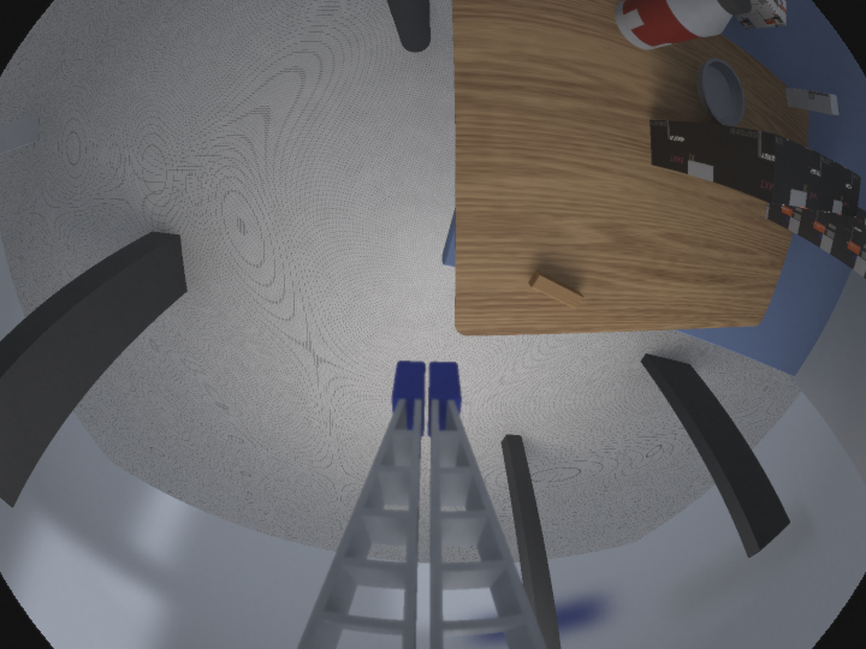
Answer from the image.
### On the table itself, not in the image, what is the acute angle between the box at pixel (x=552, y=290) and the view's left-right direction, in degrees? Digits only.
23

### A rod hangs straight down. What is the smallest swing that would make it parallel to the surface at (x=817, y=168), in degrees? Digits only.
90

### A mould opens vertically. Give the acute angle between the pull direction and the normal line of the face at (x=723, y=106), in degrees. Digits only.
1

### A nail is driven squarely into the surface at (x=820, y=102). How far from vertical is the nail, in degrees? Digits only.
90

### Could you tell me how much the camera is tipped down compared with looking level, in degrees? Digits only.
57

